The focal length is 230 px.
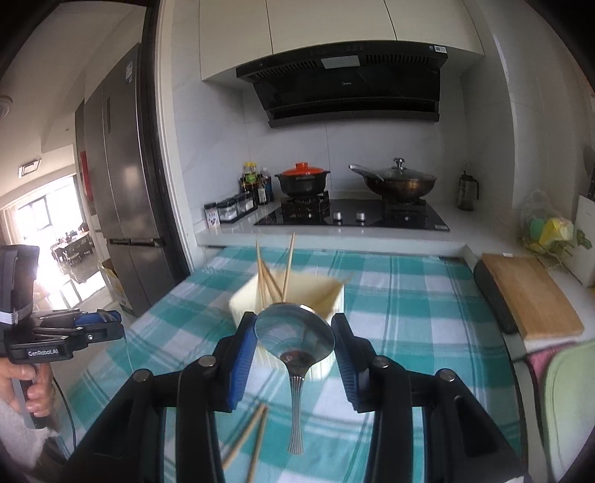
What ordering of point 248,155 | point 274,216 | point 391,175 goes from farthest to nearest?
point 248,155 > point 274,216 > point 391,175

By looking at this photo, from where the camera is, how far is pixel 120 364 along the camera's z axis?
0.361 m

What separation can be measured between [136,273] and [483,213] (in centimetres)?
194.0

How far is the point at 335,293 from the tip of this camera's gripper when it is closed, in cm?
23.7

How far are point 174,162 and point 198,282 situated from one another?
49.8 centimetres

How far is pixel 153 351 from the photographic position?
407 millimetres

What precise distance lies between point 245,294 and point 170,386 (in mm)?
322

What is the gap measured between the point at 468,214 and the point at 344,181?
68.0cm

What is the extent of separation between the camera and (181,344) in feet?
1.410

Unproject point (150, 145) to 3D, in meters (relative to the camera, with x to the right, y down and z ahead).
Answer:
(-0.586, -0.456, 0.721)

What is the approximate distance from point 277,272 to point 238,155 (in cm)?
100.5

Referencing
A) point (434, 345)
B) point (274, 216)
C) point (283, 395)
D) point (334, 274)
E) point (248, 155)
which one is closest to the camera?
point (283, 395)

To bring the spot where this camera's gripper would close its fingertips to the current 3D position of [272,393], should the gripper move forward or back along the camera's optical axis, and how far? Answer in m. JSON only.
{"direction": "forward", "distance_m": 0.190}

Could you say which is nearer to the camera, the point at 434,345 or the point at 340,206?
the point at 434,345

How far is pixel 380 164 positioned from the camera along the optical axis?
1075 mm

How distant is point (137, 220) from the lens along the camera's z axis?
970 mm

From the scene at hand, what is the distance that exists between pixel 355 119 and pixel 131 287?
5.913 ft

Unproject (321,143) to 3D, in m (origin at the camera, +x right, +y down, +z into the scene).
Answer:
(0.153, -0.615, 1.135)

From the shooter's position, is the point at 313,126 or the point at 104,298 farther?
the point at 104,298

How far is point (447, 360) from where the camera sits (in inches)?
12.08

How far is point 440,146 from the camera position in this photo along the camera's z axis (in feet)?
2.962

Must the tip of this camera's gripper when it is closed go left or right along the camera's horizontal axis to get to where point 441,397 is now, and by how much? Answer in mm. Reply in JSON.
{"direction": "right", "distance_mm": 45}

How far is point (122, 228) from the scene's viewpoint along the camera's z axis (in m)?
1.073

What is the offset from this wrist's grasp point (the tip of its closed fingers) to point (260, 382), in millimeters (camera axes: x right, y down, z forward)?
(-56, 175, 212)

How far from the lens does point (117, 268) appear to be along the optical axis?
1332mm

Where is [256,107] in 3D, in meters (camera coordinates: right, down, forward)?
(-0.222, -0.885, 1.140)

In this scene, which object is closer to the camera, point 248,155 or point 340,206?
point 340,206
